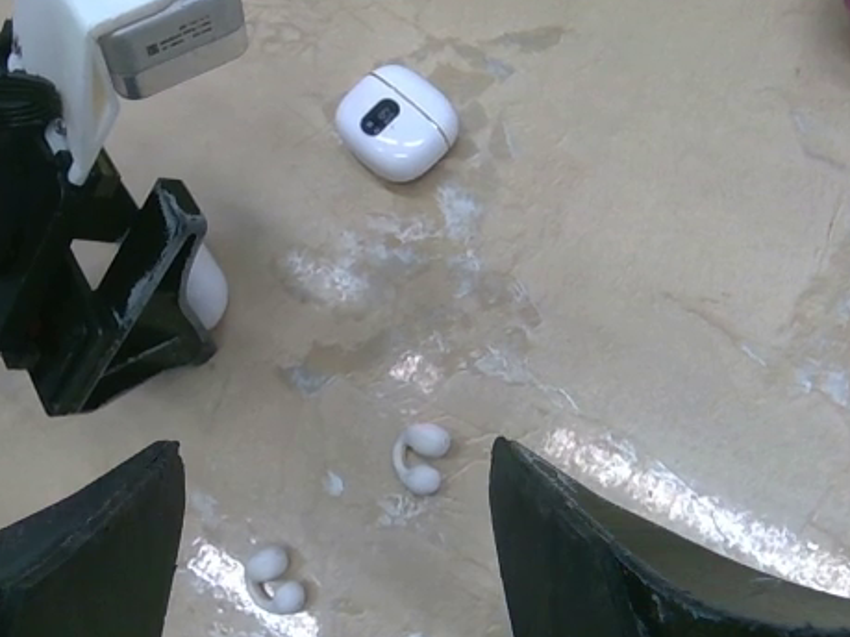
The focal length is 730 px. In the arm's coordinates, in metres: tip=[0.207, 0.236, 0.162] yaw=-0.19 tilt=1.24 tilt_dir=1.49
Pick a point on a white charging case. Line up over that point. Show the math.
White charging case: at (397, 124)
Going straight down, the gripper lands at: (452, 538)
Gap right in the picture: about -0.008 m
Gap up in the picture: about 0.170 m
Picture right, in the arm's axes = (cos(yaw), sin(yaw)) = (cos(-0.19), sin(-0.19)) = (0.982, -0.189)
Picture up, in the arm's axes = (-sin(yaw), cos(yaw)) = (0.189, 0.982)
Move = gap right * picture right + gap up * picture up = -0.008 * (0.982, -0.189) + 0.170 * (0.189, 0.982) = (0.024, 0.168) m
Goal = tip + move = (0.207, 0.236) + (0.024, 0.168) = (0.231, 0.404) m
Distance to move = sqrt(0.024^2 + 0.168^2) = 0.170 m
Lined up to begin with (within 0.02 m)? 0.170 >= 0.02, so no
